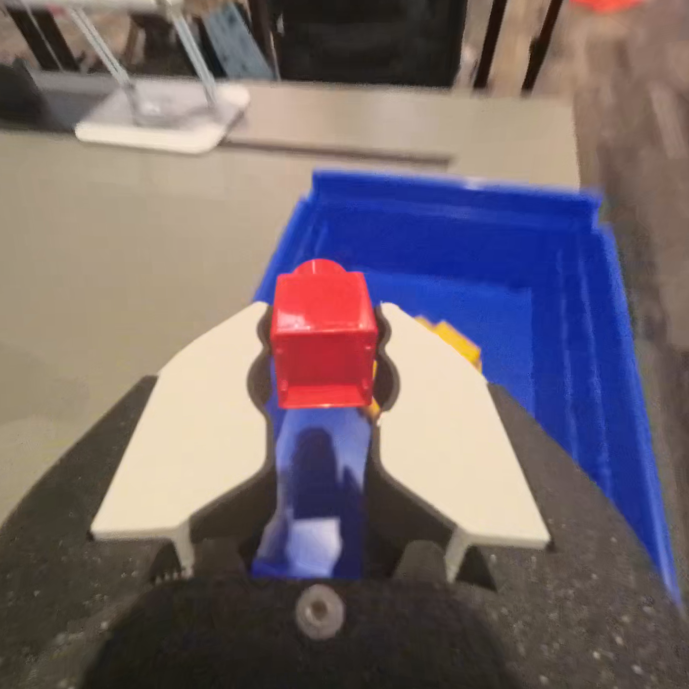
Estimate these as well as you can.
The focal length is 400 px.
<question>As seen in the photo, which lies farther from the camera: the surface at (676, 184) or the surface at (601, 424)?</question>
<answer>The surface at (676, 184).</answer>
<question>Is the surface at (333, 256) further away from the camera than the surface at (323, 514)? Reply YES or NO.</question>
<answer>YES.</answer>
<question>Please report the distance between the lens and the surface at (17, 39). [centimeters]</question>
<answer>268.5 cm.</answer>
